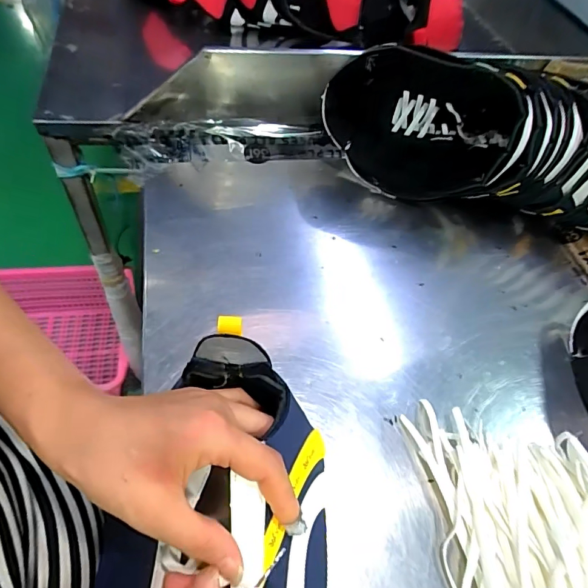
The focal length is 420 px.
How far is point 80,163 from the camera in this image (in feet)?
1.866

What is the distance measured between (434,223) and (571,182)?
0.149 m

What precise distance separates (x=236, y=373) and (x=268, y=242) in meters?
0.192

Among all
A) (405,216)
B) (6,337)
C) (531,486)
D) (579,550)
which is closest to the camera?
(6,337)

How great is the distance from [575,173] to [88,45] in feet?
2.251

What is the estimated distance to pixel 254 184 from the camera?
0.513 meters

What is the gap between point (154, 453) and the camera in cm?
21.2

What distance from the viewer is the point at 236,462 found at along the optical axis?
0.222 meters

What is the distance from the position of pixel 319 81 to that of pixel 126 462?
1.555 feet

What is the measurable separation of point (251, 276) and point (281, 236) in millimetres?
63

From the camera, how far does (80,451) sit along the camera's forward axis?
21.0cm

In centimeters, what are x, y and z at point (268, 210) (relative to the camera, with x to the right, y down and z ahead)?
(-3.0, -9.7, 48.1)

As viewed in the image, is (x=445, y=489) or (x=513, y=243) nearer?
(x=445, y=489)

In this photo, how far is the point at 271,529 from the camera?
0.239 m

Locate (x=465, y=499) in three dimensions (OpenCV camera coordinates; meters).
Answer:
(0.128, 0.153, 0.308)

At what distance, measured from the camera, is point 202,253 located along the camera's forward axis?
42.8cm

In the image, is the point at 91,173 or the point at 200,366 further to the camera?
the point at 91,173

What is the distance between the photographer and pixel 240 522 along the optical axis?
9.13 inches

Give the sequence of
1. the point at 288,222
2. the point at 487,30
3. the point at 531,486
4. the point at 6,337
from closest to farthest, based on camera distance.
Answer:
the point at 6,337
the point at 531,486
the point at 288,222
the point at 487,30

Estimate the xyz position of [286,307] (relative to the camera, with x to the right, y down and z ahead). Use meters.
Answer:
(-0.007, 0.013, 0.403)

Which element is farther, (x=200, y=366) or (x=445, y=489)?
(x=445, y=489)

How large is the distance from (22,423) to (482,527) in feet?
0.995

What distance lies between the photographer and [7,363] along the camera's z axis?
22.9cm
